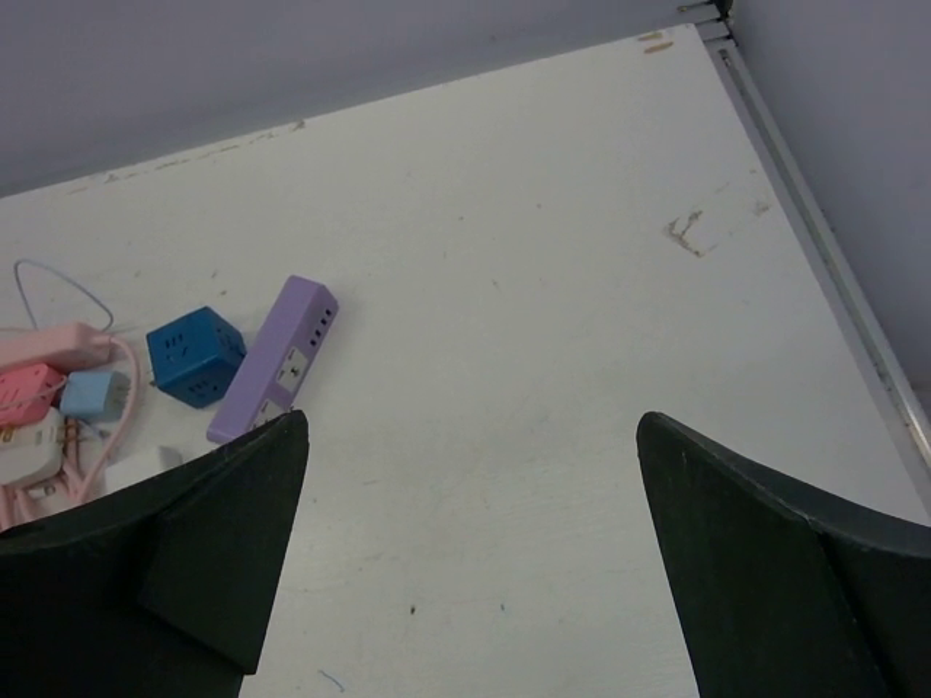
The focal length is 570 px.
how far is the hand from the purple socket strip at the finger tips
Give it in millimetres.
Approximately 355 mm
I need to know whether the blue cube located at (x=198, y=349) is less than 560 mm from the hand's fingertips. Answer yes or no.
Yes
